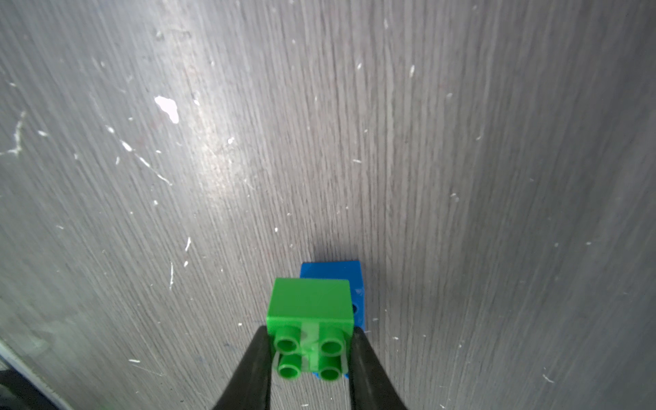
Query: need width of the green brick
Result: I'd say 3.2 centimetres.
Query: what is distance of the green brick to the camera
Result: Maybe 8.6 centimetres.
